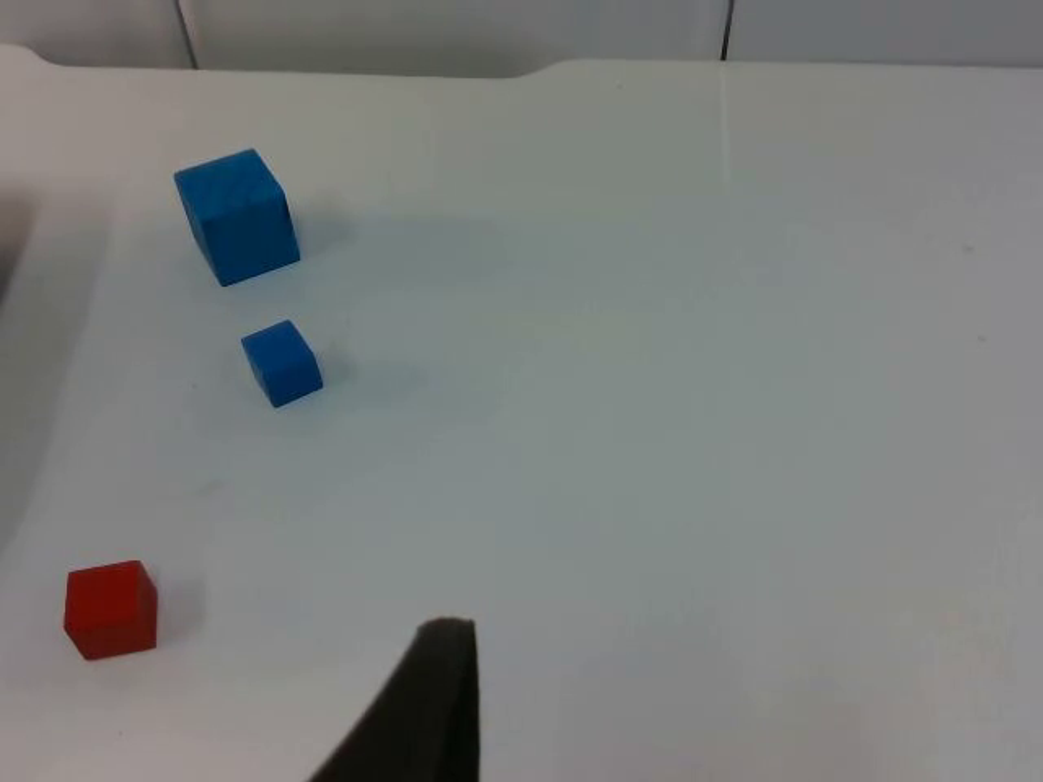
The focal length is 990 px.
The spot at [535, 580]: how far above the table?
0.0 cm.
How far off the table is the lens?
39.1 cm.
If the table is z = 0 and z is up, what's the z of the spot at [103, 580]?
2.8 cm.
